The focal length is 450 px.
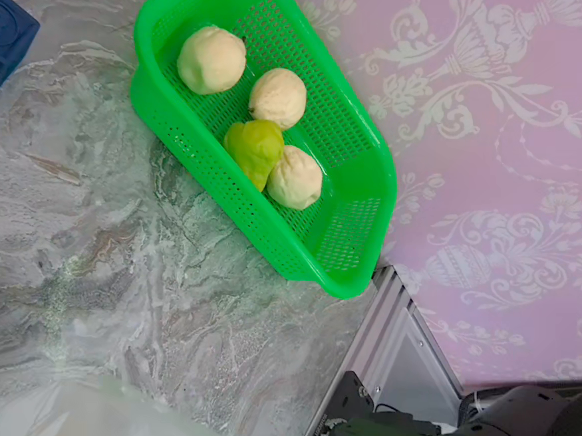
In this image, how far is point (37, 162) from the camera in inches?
15.91

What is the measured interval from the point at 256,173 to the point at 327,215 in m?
0.177

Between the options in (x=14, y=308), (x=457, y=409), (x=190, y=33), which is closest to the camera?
(x=14, y=308)

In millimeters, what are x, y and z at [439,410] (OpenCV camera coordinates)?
(263, 321, 792)

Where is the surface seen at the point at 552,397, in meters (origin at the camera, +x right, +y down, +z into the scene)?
(0.145, 0.094, 0.252)

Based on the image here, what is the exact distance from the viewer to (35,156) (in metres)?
0.404

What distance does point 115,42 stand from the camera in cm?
49.7

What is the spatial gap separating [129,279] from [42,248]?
0.084 meters

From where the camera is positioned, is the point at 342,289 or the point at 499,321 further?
the point at 499,321

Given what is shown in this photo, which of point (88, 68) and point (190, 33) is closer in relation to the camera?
point (88, 68)

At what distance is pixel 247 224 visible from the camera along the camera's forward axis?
521mm

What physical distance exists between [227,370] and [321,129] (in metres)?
0.352

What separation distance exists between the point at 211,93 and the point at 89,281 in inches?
9.75

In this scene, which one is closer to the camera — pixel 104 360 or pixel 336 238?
pixel 104 360

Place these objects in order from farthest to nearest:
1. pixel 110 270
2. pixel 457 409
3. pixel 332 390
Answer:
pixel 457 409 → pixel 332 390 → pixel 110 270

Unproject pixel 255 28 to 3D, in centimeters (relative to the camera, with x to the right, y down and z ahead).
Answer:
(-4.8, -23.5, 60.5)

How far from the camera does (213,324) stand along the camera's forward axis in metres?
0.495

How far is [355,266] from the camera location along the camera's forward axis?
1.875ft

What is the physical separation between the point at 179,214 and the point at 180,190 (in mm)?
27

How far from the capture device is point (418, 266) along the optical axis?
2.528ft

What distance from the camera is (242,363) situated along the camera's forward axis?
51.0cm

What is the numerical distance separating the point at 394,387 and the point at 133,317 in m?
0.454

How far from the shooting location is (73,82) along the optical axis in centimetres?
44.9
